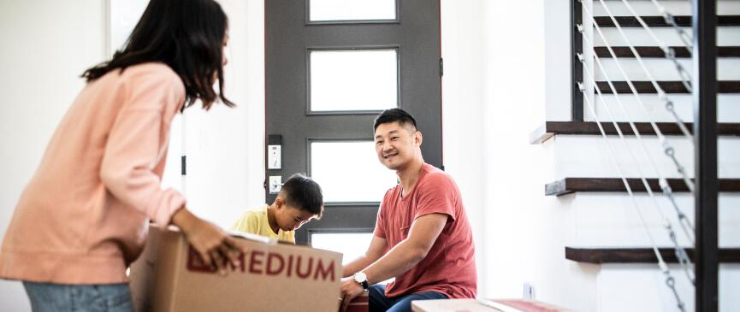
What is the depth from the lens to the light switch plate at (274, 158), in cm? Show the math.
Edge pixels: (274, 144), (274, 169)
Physical size across the view ≈ 11.2 cm
Size in the image = 169 - 144 = 25 px
Focal length ≈ 770 px
Depth = focal length · physical size / size in the image = 770 · 11.2 / 25 = 345.0 cm
